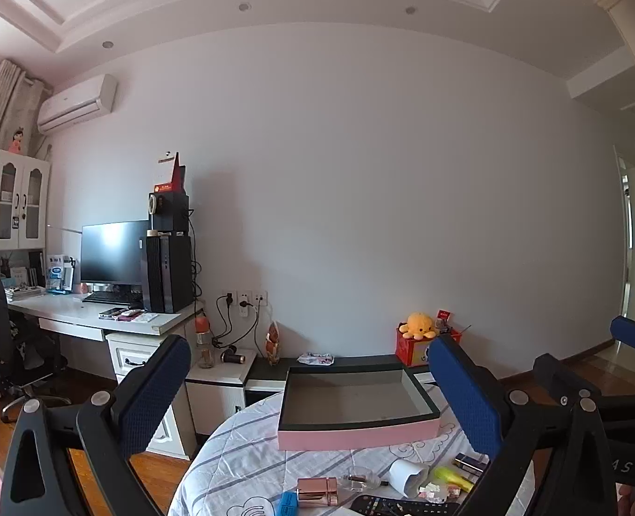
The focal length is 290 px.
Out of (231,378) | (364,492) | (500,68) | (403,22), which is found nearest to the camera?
(364,492)

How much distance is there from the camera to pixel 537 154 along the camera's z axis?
1.621m

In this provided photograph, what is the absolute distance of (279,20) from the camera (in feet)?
4.852

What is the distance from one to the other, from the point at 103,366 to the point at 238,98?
2.113 m

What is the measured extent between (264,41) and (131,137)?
1118 millimetres

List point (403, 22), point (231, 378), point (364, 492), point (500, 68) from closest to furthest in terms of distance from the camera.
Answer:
point (364, 492)
point (231, 378)
point (403, 22)
point (500, 68)

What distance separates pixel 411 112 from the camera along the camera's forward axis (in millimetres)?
1574

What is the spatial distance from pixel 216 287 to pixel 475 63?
245.8 centimetres

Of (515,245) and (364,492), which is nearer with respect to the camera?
(364,492)

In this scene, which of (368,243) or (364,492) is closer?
(364,492)

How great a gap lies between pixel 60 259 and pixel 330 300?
6.461ft

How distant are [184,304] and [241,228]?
0.522 metres

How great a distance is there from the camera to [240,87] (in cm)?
153.3

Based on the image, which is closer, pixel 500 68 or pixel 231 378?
pixel 231 378

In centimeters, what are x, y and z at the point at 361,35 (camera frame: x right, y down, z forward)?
(32.2, -155.1, 154.7)

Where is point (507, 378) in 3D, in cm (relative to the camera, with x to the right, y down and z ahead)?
(141.7, 89.3, 165.3)

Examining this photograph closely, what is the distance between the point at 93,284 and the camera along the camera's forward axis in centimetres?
146.1

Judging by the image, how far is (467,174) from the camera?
5.241 ft

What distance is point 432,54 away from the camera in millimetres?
1568

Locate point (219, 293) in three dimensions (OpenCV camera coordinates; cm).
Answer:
(-55.3, 20.2, 155.8)

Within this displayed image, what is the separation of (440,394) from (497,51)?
2582 mm

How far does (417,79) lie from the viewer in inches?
61.82

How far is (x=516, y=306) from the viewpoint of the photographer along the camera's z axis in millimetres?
1634
